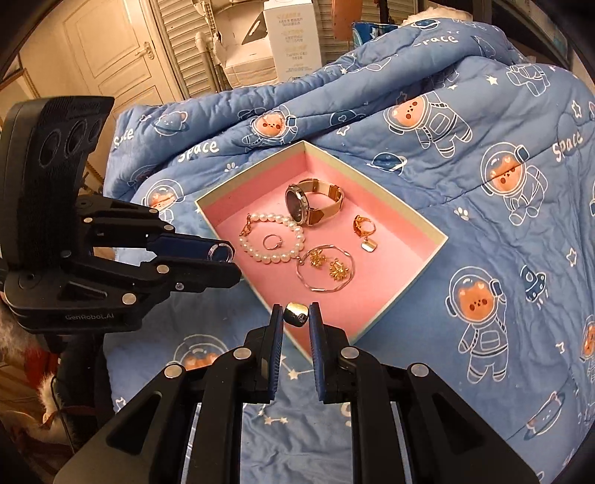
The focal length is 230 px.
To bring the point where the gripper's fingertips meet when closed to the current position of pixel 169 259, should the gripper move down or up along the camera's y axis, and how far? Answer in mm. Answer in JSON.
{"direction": "up", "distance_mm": 32}

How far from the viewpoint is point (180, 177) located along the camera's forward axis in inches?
11.36

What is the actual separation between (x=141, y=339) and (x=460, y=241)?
0.361 metres

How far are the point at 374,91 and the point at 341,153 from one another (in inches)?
4.12

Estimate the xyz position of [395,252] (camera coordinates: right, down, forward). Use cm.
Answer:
(9.8, 0.2, 21.4)

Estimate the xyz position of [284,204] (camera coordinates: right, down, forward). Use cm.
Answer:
(-1.5, -5.5, 26.5)

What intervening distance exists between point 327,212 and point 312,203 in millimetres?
36

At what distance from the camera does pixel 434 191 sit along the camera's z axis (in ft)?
0.810

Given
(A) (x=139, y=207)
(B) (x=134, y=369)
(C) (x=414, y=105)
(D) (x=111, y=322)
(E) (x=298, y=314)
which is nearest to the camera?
(D) (x=111, y=322)

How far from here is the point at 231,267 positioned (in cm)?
13.1

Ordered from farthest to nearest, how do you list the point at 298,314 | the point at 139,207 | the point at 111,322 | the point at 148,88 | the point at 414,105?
the point at 148,88 > the point at 414,105 > the point at 139,207 > the point at 298,314 > the point at 111,322

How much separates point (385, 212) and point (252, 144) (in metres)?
0.214

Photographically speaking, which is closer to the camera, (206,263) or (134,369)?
(206,263)

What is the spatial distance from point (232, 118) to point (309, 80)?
0.139m

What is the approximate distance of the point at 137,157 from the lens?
276 mm

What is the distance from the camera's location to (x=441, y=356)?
151 millimetres

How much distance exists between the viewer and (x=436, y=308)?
176mm

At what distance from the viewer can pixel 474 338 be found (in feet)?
0.495

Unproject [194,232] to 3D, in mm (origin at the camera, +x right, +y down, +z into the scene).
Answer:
(-123, -23, 253)

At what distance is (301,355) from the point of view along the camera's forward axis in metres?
0.174

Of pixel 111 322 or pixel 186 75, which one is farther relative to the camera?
pixel 186 75

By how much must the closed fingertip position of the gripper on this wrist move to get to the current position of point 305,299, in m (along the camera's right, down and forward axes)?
(0.006, 0.007, 0.073)

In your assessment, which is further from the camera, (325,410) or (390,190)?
(390,190)

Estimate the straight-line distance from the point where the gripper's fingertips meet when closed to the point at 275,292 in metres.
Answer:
0.082

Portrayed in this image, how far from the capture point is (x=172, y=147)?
0.296 meters

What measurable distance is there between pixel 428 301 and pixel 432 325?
24mm

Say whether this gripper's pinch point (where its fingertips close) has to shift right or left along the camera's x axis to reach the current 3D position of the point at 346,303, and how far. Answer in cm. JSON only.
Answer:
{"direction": "right", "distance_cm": 4.2}
